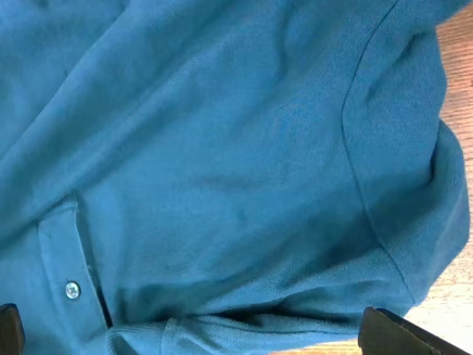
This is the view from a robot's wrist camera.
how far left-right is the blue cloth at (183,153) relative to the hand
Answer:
Left by 0.010 m
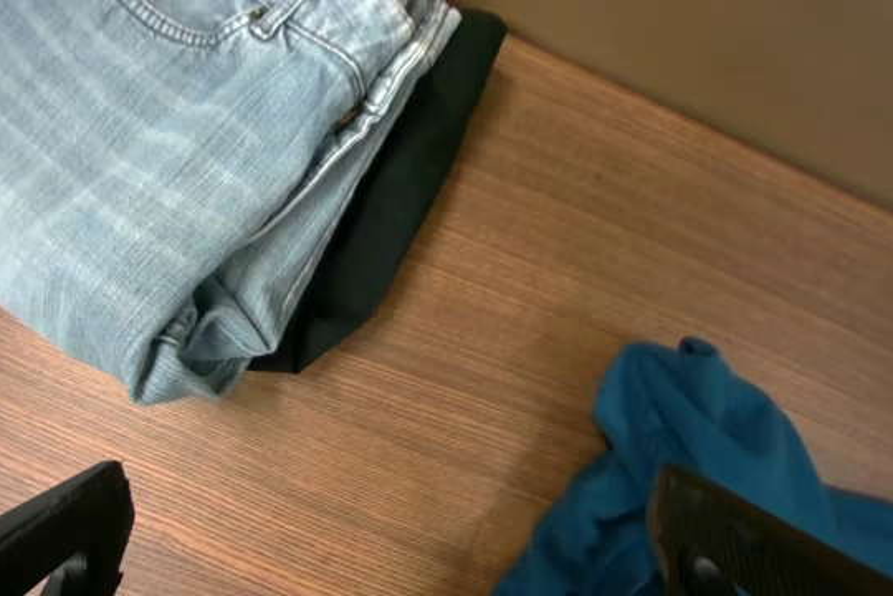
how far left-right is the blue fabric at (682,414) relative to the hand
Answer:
Right by 0.163 m
